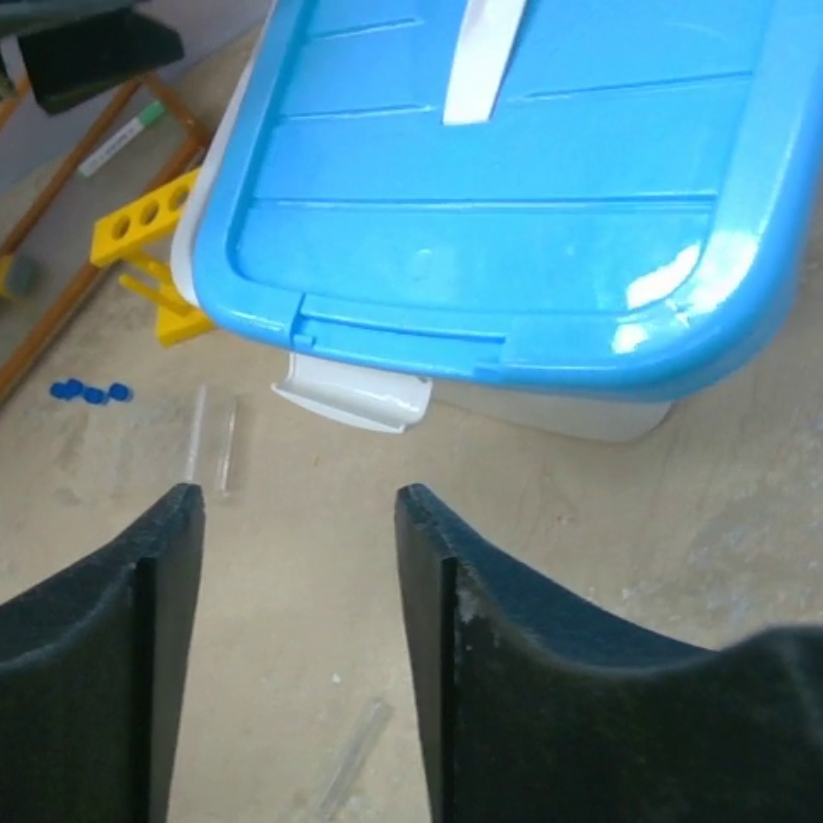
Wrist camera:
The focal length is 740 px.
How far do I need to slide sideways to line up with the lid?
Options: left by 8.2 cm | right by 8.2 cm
right by 8.2 cm
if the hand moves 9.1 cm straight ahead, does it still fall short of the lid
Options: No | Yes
Yes
